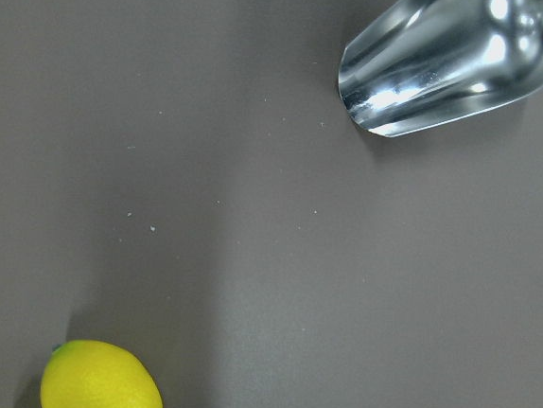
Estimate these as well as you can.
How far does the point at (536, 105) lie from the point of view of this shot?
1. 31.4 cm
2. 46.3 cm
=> 1. 31.4 cm
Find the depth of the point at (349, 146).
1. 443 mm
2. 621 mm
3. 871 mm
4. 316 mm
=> 4. 316 mm
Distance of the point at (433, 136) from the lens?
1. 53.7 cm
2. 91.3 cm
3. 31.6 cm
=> 3. 31.6 cm
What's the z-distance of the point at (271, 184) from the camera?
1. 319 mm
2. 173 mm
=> 1. 319 mm
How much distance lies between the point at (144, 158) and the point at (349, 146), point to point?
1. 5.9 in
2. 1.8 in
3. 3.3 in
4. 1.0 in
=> 1. 5.9 in
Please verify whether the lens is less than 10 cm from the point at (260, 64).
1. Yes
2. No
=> 2. No
